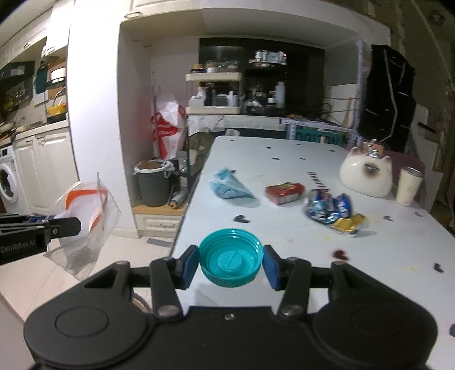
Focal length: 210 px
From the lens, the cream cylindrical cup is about 45.0 cm away.
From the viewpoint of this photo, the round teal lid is 13.5 cm away.
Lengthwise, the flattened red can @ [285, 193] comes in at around 9.6 cm.
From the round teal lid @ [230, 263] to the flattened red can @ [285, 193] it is 35.6 cm.
